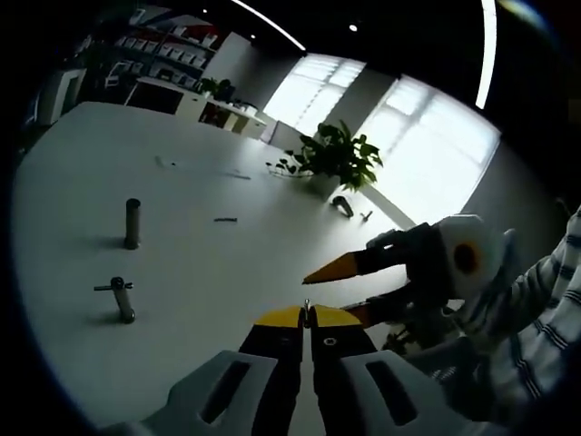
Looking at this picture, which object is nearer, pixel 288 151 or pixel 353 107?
pixel 288 151

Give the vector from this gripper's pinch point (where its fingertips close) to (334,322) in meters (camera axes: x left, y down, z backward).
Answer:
(-0.012, -0.007, 0.028)

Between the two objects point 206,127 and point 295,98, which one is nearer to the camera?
point 206,127

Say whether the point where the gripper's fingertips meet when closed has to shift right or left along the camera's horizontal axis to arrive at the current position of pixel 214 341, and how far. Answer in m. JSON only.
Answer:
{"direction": "left", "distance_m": 0.101}

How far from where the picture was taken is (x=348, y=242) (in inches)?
24.15

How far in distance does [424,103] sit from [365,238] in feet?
8.142

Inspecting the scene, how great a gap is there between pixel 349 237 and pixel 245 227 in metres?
0.410

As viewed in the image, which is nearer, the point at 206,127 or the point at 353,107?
the point at 206,127

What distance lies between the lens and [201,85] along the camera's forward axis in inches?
82.74

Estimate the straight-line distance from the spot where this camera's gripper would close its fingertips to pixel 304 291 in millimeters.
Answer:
211

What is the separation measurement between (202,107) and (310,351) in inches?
113.79

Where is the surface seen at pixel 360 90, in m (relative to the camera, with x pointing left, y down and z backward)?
(-0.857, -1.999, -2.334)

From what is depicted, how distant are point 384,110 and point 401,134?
46.8cm

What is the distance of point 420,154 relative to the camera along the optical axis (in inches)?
79.81

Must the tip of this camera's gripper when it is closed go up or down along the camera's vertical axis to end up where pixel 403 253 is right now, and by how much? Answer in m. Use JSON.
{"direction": "up", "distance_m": 0.030}

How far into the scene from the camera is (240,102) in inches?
117.14

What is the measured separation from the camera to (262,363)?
5.4 cm

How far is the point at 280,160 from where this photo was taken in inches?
29.80

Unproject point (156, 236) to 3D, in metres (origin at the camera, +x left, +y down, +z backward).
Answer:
(0.212, 0.021, -0.216)

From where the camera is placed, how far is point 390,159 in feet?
7.411

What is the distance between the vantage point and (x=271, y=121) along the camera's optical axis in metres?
3.481

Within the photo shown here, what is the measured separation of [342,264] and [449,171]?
8.243 feet

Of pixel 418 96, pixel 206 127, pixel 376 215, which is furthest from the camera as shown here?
pixel 418 96

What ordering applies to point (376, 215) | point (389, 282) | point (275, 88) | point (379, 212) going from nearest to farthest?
point (389, 282) < point (376, 215) < point (379, 212) < point (275, 88)

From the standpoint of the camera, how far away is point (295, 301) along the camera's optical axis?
287 millimetres

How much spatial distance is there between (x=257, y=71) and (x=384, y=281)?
5.484m

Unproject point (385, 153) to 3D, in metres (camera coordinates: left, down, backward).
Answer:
(-1.080, -0.907, -2.295)
